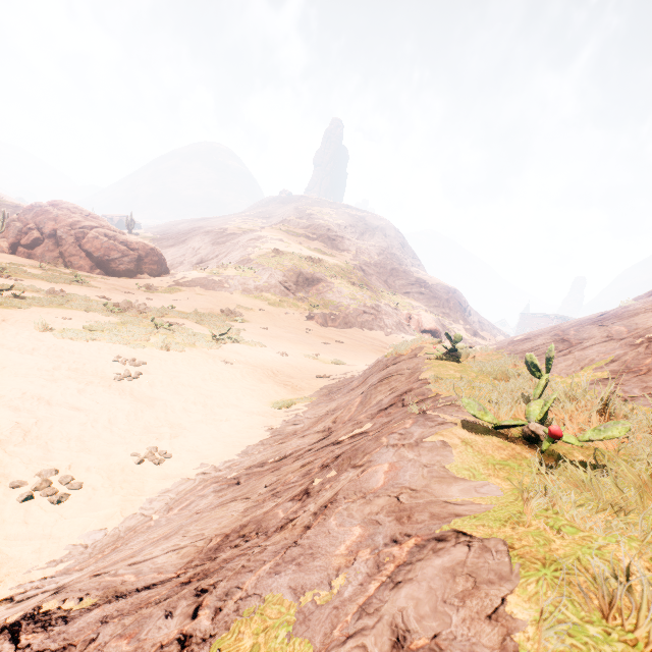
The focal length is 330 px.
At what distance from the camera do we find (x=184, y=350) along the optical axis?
10.9 meters

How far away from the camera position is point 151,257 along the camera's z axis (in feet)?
88.5

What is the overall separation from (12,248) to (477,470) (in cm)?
3300

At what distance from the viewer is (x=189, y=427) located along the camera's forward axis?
5.98 meters

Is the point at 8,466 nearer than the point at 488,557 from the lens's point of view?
No

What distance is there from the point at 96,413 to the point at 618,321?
31.5ft

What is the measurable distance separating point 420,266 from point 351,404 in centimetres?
7052

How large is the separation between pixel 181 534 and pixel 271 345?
13190mm

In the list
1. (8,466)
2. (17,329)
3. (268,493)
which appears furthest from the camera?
(17,329)

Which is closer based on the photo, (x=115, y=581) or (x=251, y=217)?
(x=115, y=581)

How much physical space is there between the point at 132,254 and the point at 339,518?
96.9 ft

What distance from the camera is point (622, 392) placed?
3721 millimetres

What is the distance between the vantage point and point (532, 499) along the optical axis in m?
1.01

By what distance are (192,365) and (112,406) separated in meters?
3.58

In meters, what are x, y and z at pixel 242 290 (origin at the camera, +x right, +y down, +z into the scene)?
(-7.06, -2.99, 27.70)

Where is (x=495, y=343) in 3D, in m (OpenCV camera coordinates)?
(4.59, 0.48, 8.83)

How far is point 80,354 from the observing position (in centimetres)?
842

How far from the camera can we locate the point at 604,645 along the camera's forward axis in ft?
2.02

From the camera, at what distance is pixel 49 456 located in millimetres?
4469

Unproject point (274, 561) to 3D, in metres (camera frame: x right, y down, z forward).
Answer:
(-0.19, 0.89, 1.23)

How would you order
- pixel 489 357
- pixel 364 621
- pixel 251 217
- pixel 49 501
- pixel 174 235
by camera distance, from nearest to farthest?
pixel 364 621 < pixel 49 501 < pixel 489 357 < pixel 174 235 < pixel 251 217

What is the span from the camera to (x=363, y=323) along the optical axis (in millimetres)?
31297

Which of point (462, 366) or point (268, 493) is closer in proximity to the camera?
point (268, 493)
